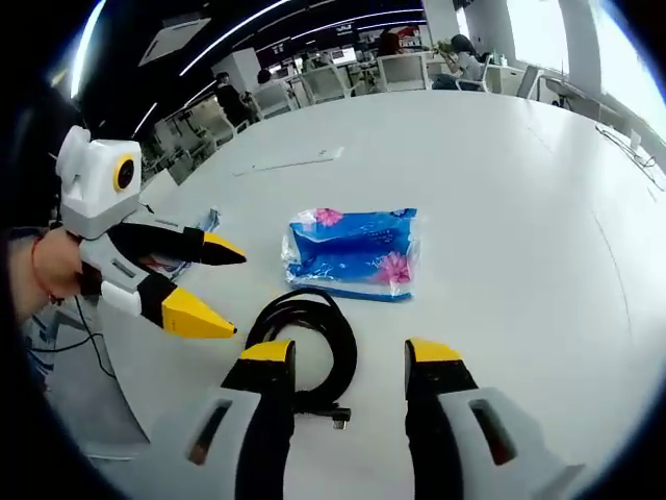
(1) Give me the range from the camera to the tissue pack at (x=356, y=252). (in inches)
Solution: Looks like 8.4 in.
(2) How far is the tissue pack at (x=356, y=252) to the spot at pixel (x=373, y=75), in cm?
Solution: About 294.7 cm.
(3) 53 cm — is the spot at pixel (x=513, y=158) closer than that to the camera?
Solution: yes
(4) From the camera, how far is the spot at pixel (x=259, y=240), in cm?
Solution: The depth is 29.7 cm.
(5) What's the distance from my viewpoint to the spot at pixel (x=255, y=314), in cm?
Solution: The camera is 21.5 cm from the spot at pixel (x=255, y=314).
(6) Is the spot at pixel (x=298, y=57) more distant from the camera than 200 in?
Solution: no
